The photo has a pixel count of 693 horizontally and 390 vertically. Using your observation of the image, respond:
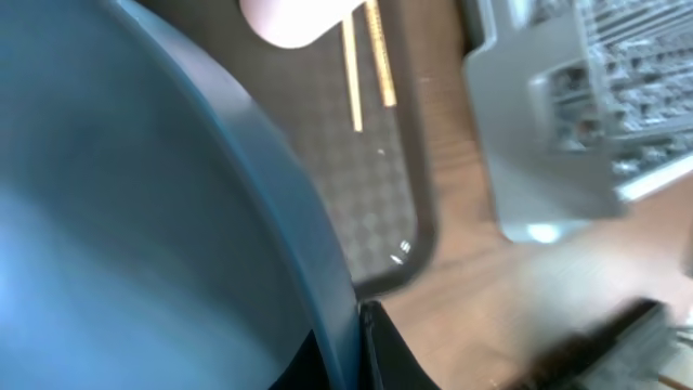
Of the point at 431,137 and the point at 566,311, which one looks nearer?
the point at 431,137

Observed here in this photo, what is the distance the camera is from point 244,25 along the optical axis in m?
0.22

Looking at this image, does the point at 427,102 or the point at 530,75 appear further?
the point at 427,102

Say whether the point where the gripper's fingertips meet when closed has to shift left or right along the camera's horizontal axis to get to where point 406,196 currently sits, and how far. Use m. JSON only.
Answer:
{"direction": "right", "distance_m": 0.046}

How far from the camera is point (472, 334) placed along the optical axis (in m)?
0.30

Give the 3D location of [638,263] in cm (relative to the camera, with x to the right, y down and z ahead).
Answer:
(34.4, 8.1, 41.4)

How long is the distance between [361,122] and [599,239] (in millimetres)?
311

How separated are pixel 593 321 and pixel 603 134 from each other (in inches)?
9.81

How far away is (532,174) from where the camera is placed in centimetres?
27.6

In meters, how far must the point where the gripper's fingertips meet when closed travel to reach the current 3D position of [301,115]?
0.17

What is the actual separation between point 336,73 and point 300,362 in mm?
221

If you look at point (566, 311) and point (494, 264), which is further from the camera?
point (566, 311)

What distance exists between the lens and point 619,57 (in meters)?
0.38

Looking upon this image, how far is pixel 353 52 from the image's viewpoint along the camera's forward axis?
25.4 cm

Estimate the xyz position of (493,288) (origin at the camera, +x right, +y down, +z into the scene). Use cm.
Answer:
(12.9, 8.3, 31.2)

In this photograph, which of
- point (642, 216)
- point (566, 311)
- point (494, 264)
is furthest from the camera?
point (642, 216)

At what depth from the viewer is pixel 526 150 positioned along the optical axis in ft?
0.90

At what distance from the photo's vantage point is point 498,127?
0.29 m

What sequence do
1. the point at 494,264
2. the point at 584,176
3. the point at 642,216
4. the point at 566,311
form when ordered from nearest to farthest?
1. the point at 584,176
2. the point at 494,264
3. the point at 566,311
4. the point at 642,216

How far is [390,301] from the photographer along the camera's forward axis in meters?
0.27

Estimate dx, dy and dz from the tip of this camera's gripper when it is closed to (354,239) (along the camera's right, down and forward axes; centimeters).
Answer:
(0.5, -0.2, 15.7)

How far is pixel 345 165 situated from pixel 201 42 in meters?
0.12

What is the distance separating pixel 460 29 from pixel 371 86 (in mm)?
109

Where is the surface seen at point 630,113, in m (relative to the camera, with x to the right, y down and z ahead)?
(0.313, -0.092, 0.386)

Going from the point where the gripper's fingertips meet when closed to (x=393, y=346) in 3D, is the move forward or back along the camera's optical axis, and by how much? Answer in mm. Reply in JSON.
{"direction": "back", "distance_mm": 29}

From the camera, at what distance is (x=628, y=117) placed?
1.258 ft

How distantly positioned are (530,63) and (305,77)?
6.37 inches
